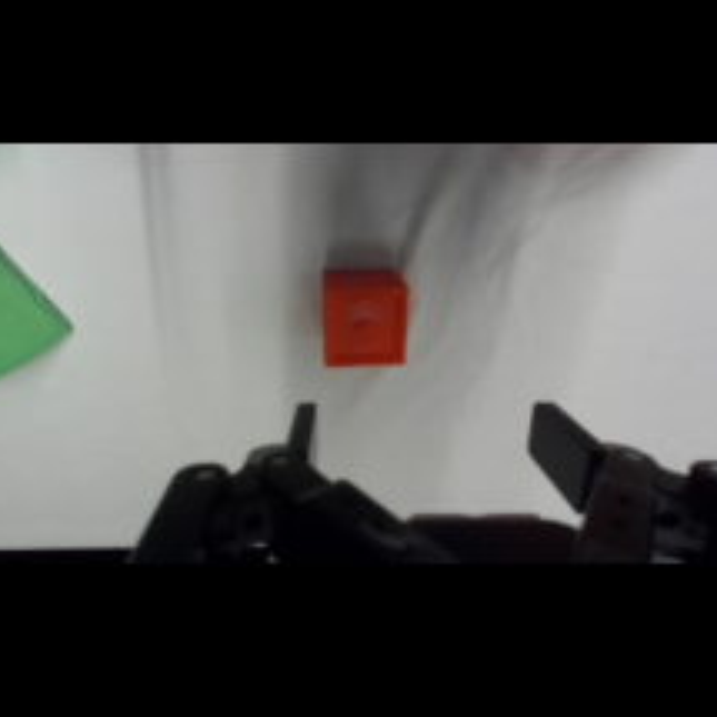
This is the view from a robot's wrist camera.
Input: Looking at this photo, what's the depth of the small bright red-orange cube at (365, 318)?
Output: 26.9cm
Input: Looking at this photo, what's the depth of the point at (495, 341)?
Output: 33.3cm
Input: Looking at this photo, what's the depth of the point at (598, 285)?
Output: 32.0cm
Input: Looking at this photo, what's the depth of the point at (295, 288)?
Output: 30.6cm
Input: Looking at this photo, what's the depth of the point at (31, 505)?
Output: 36.9cm
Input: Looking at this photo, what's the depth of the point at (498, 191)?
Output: 28.8cm
